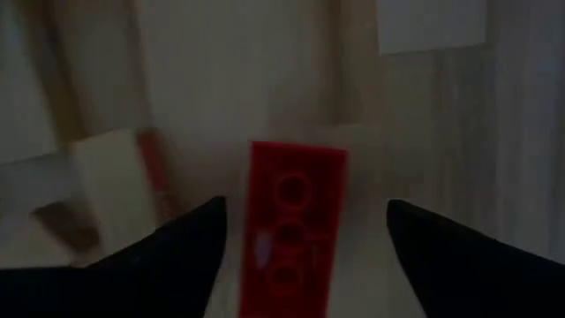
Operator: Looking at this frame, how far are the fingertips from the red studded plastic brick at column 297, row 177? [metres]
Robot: approx 0.022 metres
